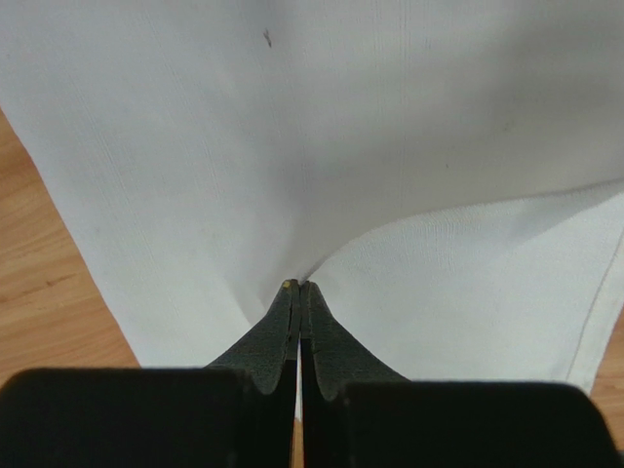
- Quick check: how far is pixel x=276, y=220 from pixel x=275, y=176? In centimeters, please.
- about 2.2 centimeters
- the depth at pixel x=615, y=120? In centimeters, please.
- about 14.9 centimeters
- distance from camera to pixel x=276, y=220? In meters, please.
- about 0.185 meters
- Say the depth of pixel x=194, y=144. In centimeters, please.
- about 16.6 centimeters
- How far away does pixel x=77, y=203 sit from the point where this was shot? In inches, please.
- about 7.4 inches
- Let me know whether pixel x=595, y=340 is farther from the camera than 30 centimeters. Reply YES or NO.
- NO
